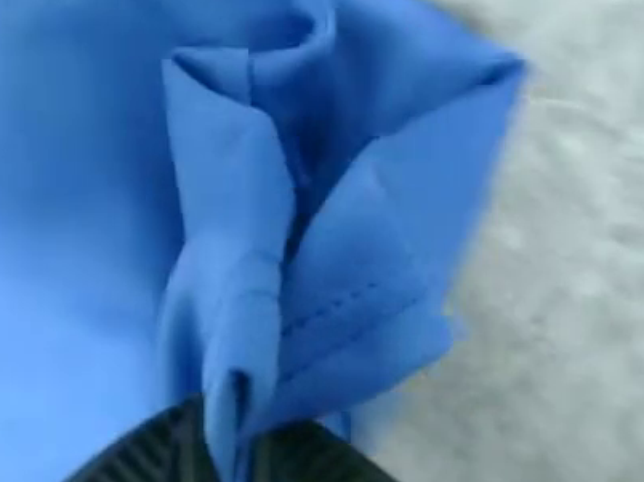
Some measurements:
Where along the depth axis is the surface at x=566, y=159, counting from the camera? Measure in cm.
about 15.9 centimeters
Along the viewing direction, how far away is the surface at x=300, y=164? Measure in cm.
about 15.0 centimeters
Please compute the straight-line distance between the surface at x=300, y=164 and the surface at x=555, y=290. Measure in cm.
about 6.3 centimeters
